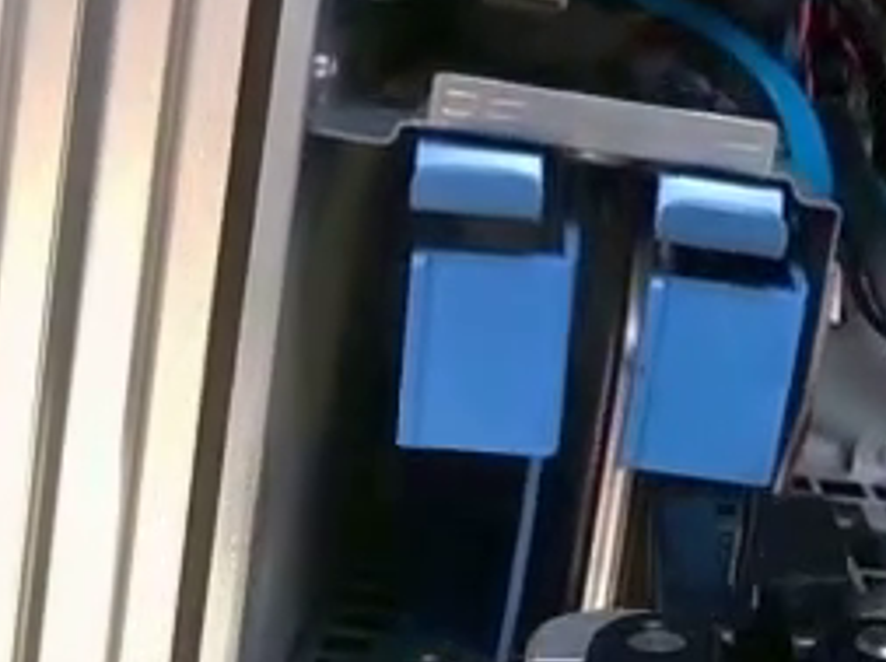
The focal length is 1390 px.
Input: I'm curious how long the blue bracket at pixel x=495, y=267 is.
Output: around 4.0 cm
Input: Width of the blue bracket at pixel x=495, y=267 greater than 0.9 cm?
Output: yes
